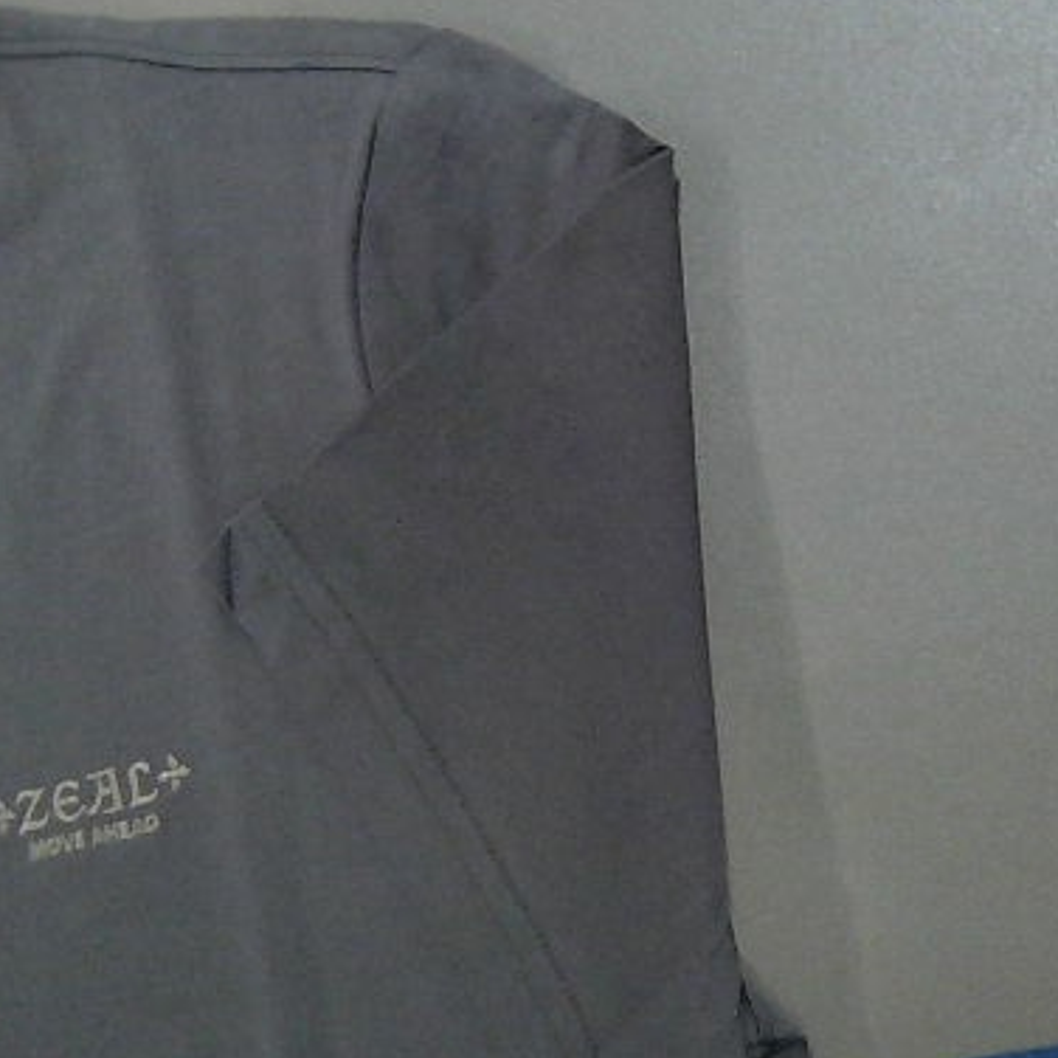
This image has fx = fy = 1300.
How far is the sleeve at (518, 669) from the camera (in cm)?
28.1
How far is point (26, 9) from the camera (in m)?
0.333
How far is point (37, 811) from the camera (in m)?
0.299
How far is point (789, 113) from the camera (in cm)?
27.3
